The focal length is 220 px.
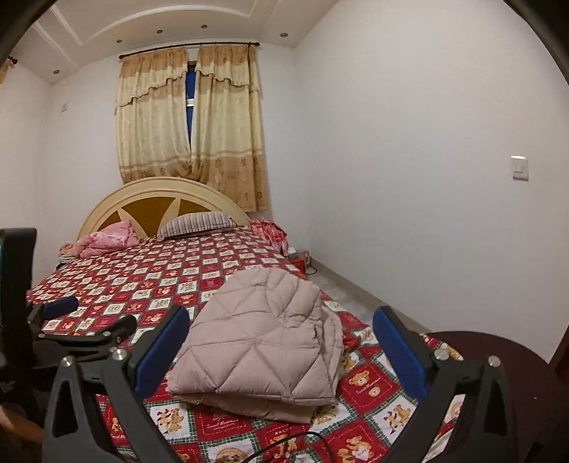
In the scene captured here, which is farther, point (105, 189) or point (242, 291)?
point (105, 189)

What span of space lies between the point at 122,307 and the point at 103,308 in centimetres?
8.6

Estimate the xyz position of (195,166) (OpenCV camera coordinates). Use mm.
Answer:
(-782, -578, 1786)

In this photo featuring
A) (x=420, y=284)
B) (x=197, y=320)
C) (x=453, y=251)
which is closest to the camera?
(x=197, y=320)

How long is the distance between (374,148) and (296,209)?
3.735 feet

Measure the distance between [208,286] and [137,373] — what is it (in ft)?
2.38

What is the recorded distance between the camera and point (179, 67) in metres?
1.50

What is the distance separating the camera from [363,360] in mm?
336

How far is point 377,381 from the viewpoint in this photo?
27.8 centimetres

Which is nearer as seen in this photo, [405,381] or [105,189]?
[405,381]

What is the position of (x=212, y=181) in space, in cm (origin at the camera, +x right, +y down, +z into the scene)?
(-65.5, -46.1, 190.2)

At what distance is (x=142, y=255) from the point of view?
3.775 ft

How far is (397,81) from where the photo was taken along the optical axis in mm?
881

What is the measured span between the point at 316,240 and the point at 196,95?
1819 millimetres

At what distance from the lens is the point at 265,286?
414 mm

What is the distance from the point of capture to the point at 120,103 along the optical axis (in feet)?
4.51

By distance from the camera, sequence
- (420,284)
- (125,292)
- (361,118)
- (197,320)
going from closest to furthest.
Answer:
(197,320), (125,292), (420,284), (361,118)

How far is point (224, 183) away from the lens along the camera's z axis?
1934 millimetres

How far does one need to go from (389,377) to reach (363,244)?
1271 mm

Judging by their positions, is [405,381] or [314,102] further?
[314,102]

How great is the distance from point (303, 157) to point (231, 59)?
129.8cm

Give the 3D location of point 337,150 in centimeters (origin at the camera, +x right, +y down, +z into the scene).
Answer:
(40.5, -62.2, 158.4)

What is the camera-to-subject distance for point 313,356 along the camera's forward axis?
0.864 feet
